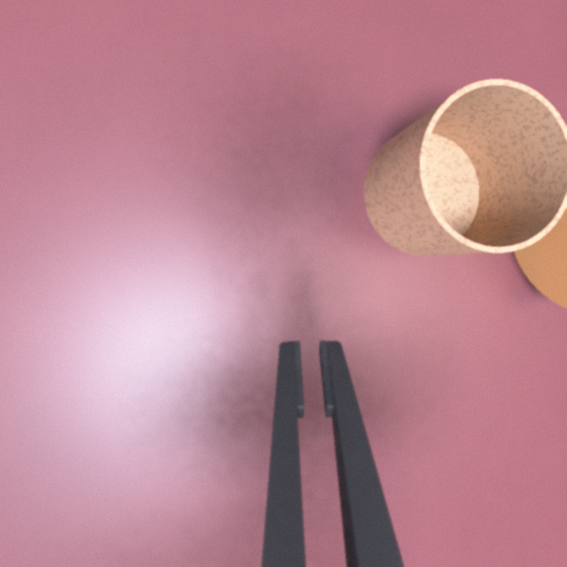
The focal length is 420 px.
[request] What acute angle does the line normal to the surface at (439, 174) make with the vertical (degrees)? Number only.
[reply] 0
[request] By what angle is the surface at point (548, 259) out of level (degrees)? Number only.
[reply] 90
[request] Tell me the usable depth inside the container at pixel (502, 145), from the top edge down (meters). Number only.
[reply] 0.066
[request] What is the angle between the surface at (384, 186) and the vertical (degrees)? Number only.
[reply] 0
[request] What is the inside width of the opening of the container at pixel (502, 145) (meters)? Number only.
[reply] 0.070
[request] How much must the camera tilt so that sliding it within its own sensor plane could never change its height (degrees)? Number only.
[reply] 10
